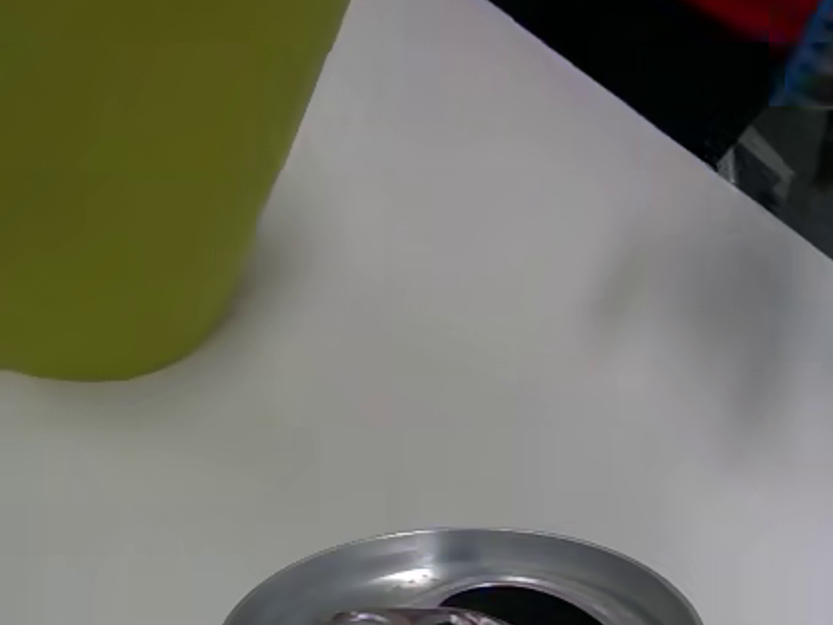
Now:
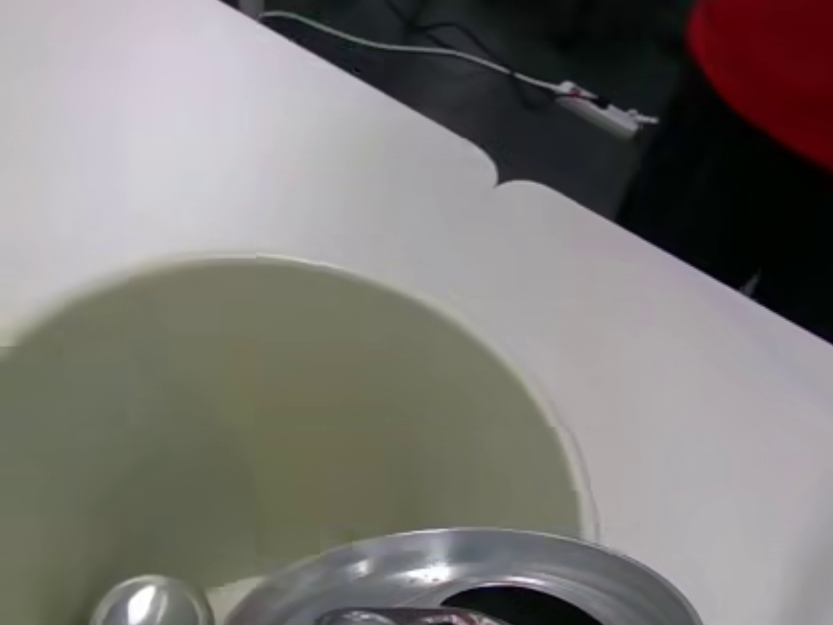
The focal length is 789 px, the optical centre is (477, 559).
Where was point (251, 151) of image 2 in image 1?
out of view
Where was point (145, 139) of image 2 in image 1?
out of view
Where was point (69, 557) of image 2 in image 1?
out of view
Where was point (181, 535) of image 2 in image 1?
out of view
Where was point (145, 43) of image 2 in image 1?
out of view
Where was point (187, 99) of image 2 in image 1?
out of view
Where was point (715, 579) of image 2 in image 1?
[532, 259]
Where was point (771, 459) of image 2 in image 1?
[584, 183]
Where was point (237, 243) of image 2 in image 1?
out of view
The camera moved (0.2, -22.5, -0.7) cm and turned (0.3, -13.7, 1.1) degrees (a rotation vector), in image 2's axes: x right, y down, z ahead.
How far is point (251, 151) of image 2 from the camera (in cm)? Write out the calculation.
In image 1: out of view, so can't triangulate
Depth ≈ 61.9 cm
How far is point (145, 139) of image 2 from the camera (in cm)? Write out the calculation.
In image 1: out of view, so can't triangulate
Depth ≈ 59.9 cm
